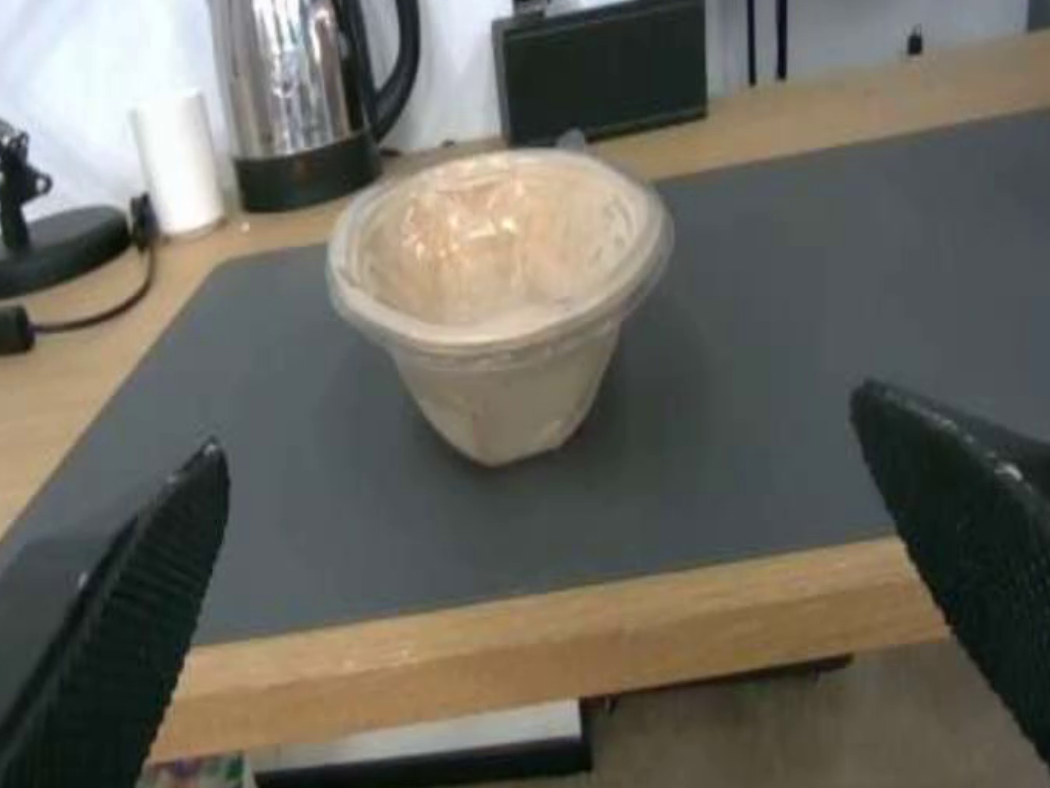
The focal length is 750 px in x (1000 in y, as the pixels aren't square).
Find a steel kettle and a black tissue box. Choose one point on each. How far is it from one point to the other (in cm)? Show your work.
Steel kettle: pixel (310, 112), depth ≈ 71.3 cm
Black tissue box: pixel (614, 69), depth ≈ 72.4 cm
Gap in the image plane ≈ 29.4 cm
Depth gap = 72.4 - 71.3 = 1.1 cm
Straight-line distance = √(gap in the image plane² + depth gap²) = √(29.4² + 1.1²) = 29.4 cm
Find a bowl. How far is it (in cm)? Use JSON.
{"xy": [497, 270], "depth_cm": 40.5}
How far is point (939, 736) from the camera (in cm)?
115.9
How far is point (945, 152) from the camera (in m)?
0.541
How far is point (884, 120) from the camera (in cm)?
63.4
